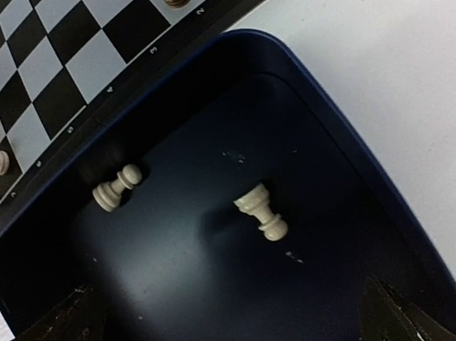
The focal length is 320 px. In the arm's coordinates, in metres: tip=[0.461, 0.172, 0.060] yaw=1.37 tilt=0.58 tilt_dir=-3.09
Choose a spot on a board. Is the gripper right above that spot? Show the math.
Board: at (71, 35)
Spot straight below the gripper: (250, 260)
Offset right in the picture ≈ -0.105 m
Offset up in the picture ≈ 0.129 m
Picture right, in the arm's axes = (cos(yaw), sin(yaw)) = (cos(1.37), sin(1.37)) = (0.199, 0.980)
Picture up, in the arm's axes = (-sin(yaw), cos(yaw)) = (-0.980, 0.199)
Move = offset right × picture right + offset up × picture up = -0.105 × (0.199, 0.980) + 0.129 × (-0.980, 0.199) = (-0.147, -0.077) m
Target = tip + move = (0.461, 0.172) + (-0.147, -0.077) = (0.314, 0.095) m
Length of the move = √((-0.147)² + (-0.077)²) = 0.166 m
Lined up (within 0.02 m)? 0.166 ≥ 0.02, so no
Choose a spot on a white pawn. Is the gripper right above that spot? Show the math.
White pawn: at (108, 191)
Spot straight below the gripper: (250, 260)
Offset right in the picture ≈ -0.072 m
Offset up in the picture ≈ 0.035 m
Picture right, in the arm's axes = (cos(yaw), sin(yaw)) = (cos(1.37), sin(1.37)) = (0.199, 0.980)
Picture up, in the arm's axes = (-sin(yaw), cos(yaw)) = (-0.980, 0.199)
Move = offset right × picture right + offset up × picture up = -0.072 × (0.199, 0.980) + 0.035 × (-0.980, 0.199) = (-0.049, -0.064) m
Target = tip + move = (0.461, 0.172) + (-0.049, -0.064) = (0.412, 0.108) m
Length of the move = √((-0.049)² + (-0.064)²) = 0.081 m
Lined up (within 0.02 m)? 0.081 ≥ 0.02, so no
